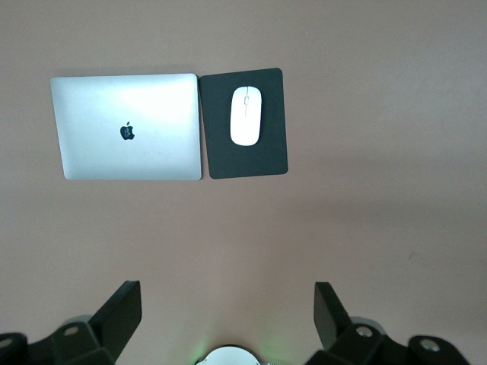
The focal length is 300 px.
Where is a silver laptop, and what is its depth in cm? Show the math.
Position in the image: (127, 127)
Endpoints: (57, 130), (199, 126)
Apparent size = sqrt((199 - 57)^2 + (130 - 126)^2) = 142 px
Real size: about 30.5 cm
Depth = focal length * real size / apparent size = 300 * 30.5 / 142 = 64.4 cm
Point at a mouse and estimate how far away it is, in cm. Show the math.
Position in the image: (247, 98)
Endpoints: (244, 145), (247, 86)
Apparent size = sqrt((247 - 244)^2 + (145 - 86)^2) = 59 px
Real size: about 11.4 cm
Depth = focal length * real size / apparent size = 300 * 11.4 / 59 = 58.0 cm
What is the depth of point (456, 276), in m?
0.635
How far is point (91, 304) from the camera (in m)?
0.712
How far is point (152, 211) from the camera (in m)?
0.648
